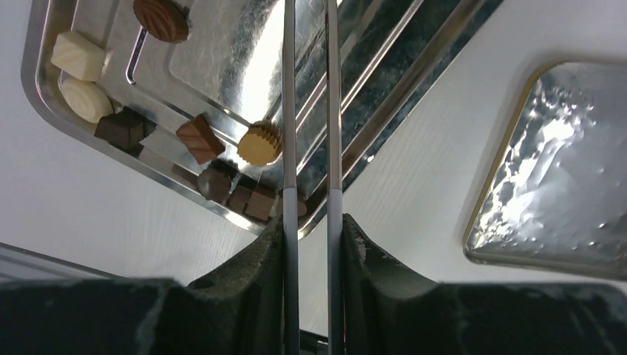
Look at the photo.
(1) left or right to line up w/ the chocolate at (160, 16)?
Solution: Left.
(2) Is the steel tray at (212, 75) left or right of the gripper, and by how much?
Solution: Looks like 7.7 cm left.
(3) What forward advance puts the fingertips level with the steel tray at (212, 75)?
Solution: The steel tray at (212, 75) is 13.3 cm ahead.
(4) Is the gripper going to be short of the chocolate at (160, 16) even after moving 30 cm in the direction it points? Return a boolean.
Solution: False
